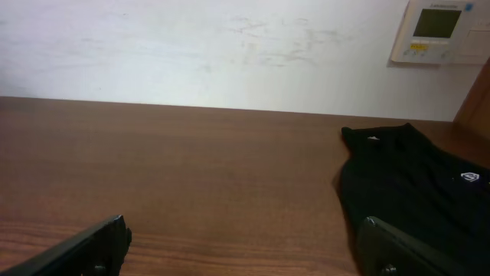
Q1. In gripper-forward terms, how far away is the black fabric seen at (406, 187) from the tips? Round it.
A1. about 25 centimetres

Q2. The gripper must shift which way to line up with the black fabric, left or right?
A2. right

